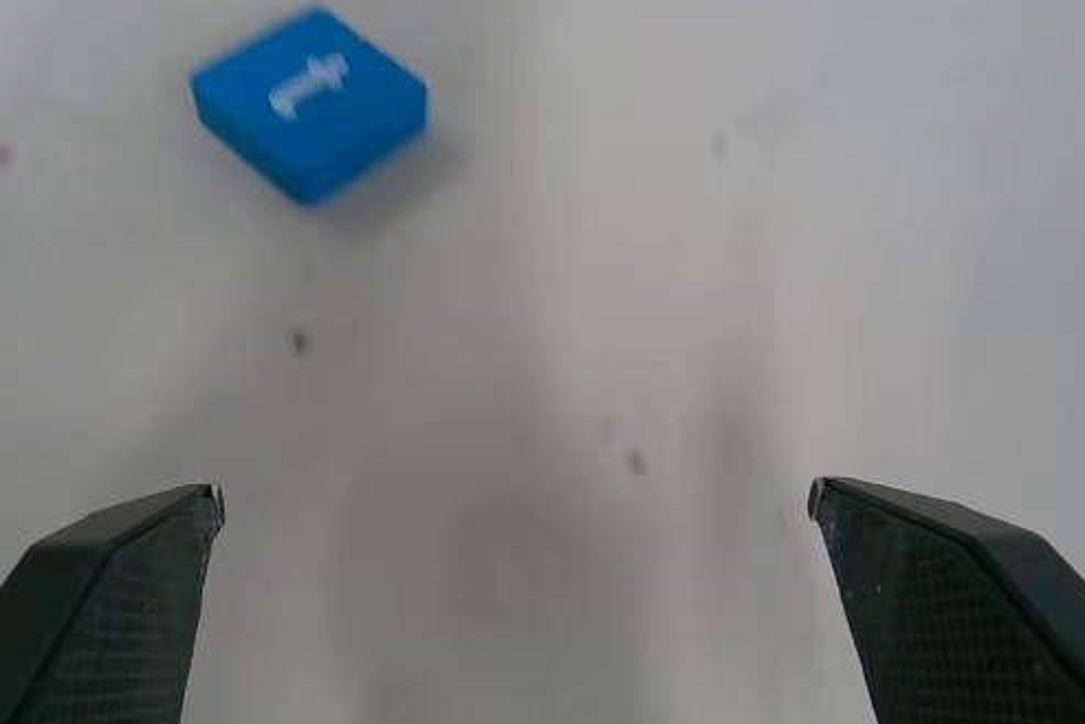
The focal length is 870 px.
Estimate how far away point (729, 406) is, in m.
0.154
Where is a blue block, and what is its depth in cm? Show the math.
Pixel: (309, 100)
Endpoints: (238, 150), (379, 53)
Span in the image = sqrt((379 - 238)^2 + (150 - 53)^2) = 171 px
Real span ≈ 3.5 cm
Distance = focal length * real span / span in the image = 870 * 3.5 / 171 = 17.8 cm
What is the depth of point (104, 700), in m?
0.071
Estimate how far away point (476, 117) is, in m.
0.182
